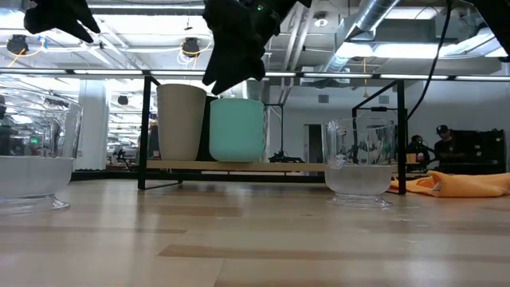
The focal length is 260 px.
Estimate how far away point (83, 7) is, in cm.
45.0
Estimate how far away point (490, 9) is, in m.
0.39
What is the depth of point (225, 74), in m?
0.43
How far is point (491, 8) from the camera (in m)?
0.39
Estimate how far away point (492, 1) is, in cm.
38.3
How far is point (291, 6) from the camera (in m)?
0.40
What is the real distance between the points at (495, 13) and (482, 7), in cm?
2.2
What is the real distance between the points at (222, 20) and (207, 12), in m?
0.03
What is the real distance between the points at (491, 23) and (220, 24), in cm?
42.0
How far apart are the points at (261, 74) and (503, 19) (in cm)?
36.9
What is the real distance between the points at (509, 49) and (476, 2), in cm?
8.7
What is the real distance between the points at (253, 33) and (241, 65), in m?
0.10
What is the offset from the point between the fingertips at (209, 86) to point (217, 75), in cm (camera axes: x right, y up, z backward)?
1.6, 1.0, 2.7
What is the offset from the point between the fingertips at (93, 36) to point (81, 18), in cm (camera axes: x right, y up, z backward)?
0.0, 1.7, 3.3
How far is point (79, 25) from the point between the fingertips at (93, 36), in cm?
3.7
